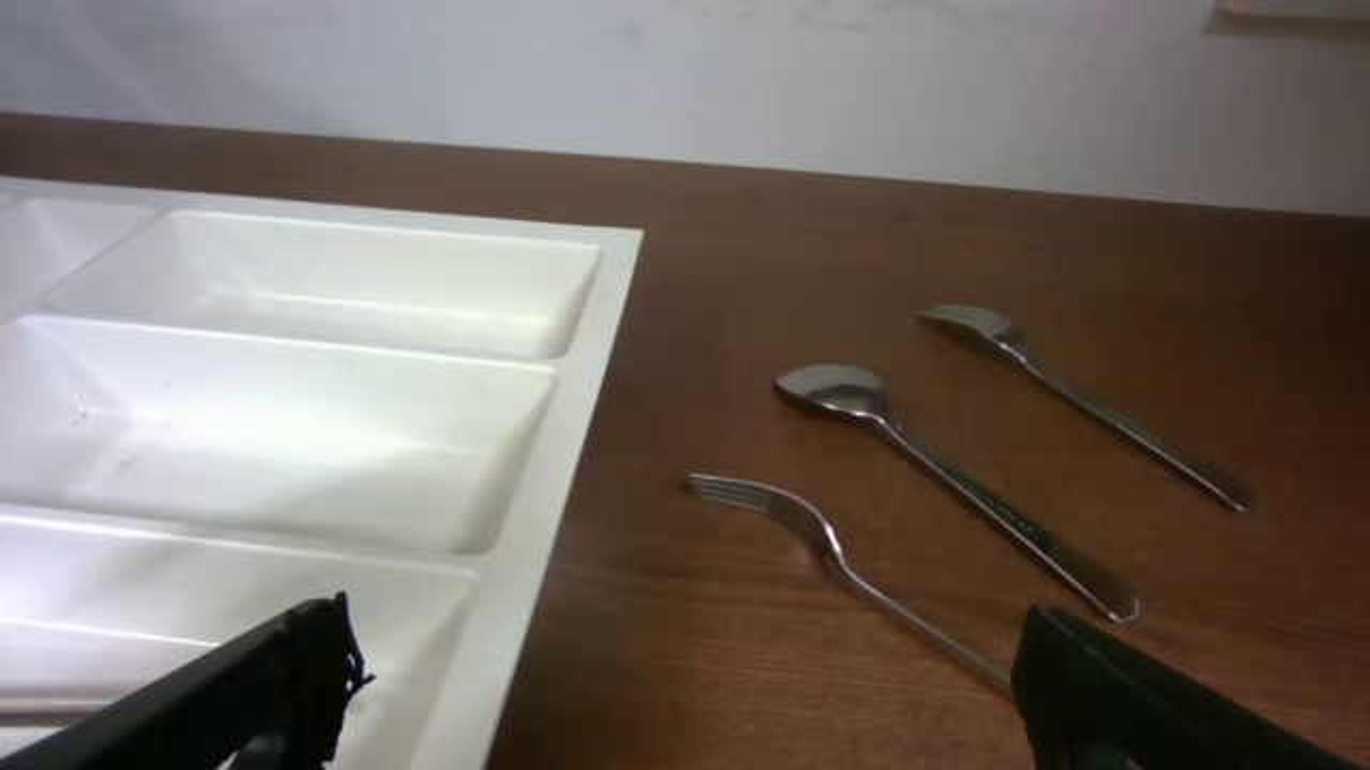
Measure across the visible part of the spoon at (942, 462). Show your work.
Real span ~ 17.8 cm
Edge pixels: (802, 369), (1136, 593)
Span in pixels = sqrt((1136 - 802)**2 + (593 - 369)**2) = 402 px
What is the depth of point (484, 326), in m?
0.394
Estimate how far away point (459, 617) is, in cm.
22.2
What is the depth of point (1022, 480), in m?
0.324
